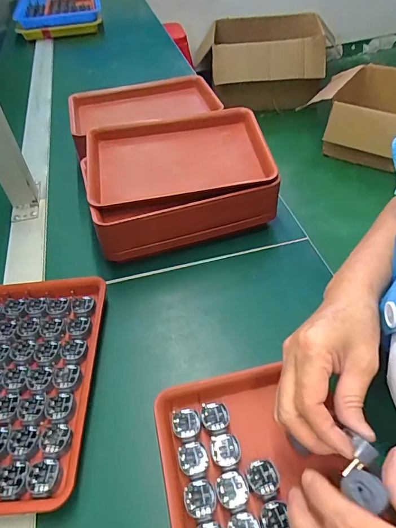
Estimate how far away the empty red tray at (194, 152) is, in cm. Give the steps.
Endpoints: (87, 172), (267, 144)
Real size ~ 24.6 cm
Size in pixels = sqrt((267 - 87)**2 + (172 - 144)**2) = 182 px
Focal length ~ 380 px
Distance = focal length * real size / size in pixels = 380 * 24.6 / 182 = 51.4 cm
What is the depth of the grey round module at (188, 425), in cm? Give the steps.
Endpoints: (186, 408), (186, 441)
Real size ~ 3.0 cm
Size in pixels = 441 - 408 = 33 px
Distance = focal length * real size / size in pixels = 380 * 3.0 / 33 = 34.5 cm
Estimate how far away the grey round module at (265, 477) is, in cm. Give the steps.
Endpoints: (265, 459), (265, 501)
Real size ~ 3.4 cm
Size in pixels = 501 - 459 = 42 px
Distance = focal length * real size / size in pixels = 380 * 3.4 / 42 = 30.8 cm
